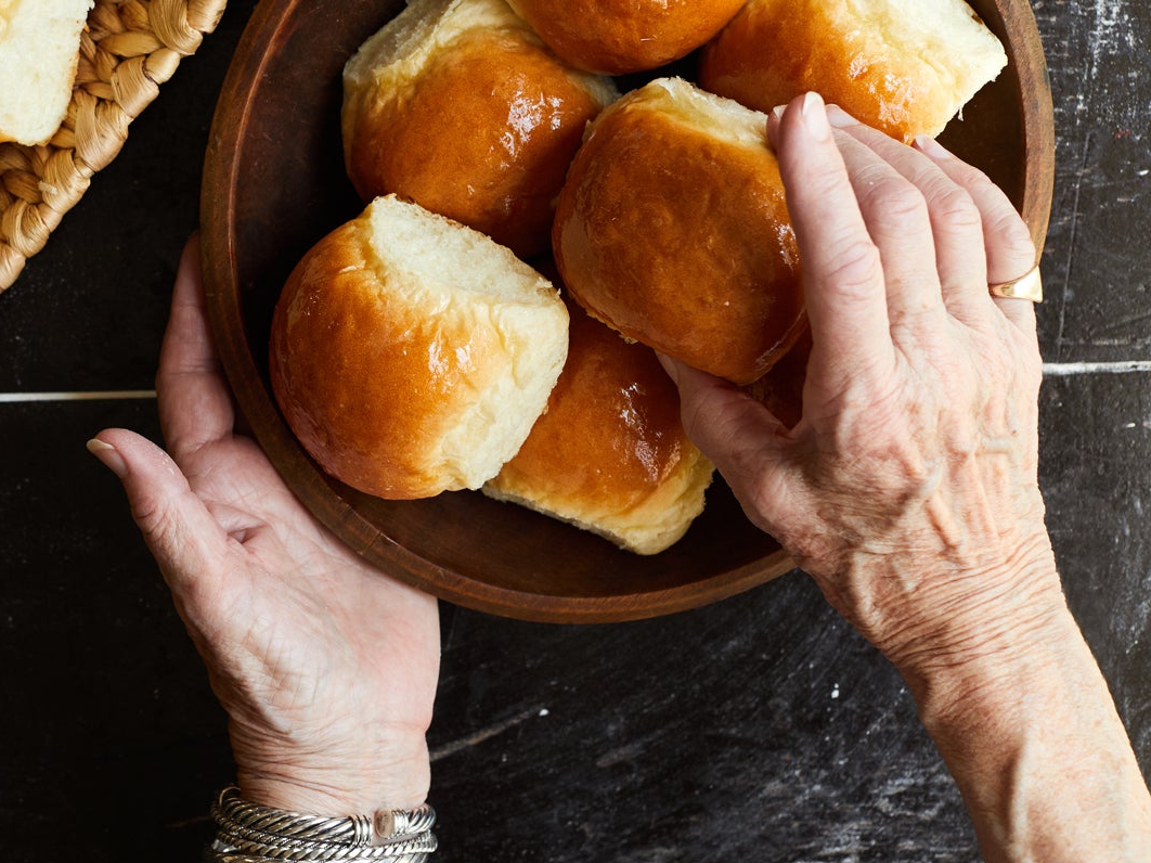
Planning a pinch grasp: is the glazed bread roll @ (684, 232) narrower than the 140 mm finger gap?

Yes.

Find the true width of the golden brown dinner roll @ (414, 352).

Around 85 mm.

Tell me how far into the scene the glazed bread roll @ (684, 232) sits, measured from the camera.

Around 385 mm.

